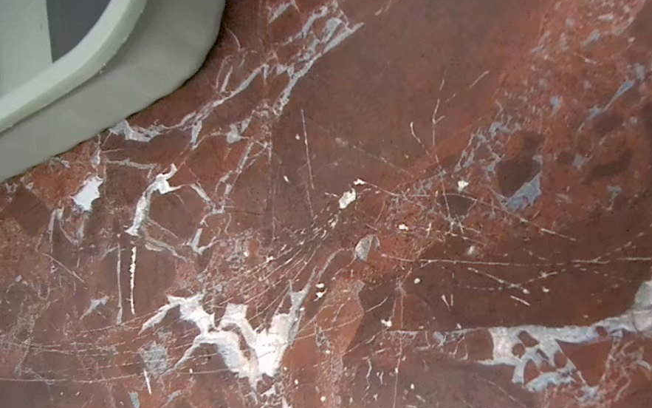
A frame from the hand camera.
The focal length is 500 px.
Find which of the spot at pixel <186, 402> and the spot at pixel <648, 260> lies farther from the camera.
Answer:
spot at pixel <186, 402>
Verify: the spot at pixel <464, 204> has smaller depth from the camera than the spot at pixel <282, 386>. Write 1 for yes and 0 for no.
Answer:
1
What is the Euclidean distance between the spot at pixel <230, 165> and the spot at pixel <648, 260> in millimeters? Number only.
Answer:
190
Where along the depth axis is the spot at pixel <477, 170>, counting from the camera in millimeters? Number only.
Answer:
195
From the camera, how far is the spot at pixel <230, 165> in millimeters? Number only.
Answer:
258
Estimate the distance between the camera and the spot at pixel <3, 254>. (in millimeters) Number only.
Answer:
333
